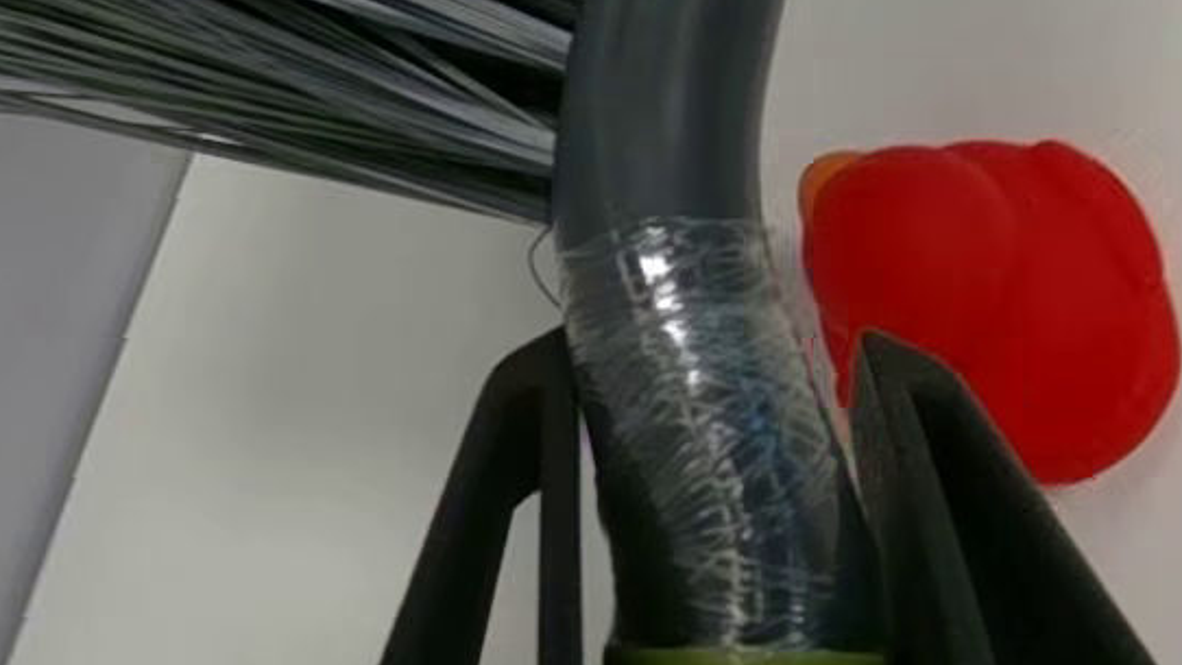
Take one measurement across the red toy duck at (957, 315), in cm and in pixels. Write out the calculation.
Physical size: about 4.4 cm
Opposite edges: (824, 324), (1171, 303)
Size in the image = sqrt((1171 - 824)^2 + (324 - 303)^2) = 348 px
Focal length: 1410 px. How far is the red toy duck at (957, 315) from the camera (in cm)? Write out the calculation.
Depth = focal length * physical size / size in the image = 1410 * 4.4 / 348 = 17.8 cm
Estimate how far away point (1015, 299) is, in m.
0.178
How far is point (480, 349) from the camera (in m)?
0.256
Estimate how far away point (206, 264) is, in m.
0.289
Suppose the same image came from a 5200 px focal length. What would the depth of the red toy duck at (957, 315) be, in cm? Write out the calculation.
Depth = focal length * physical size / size in the image = 5200 * 4.4 / 348 = 65.7 cm
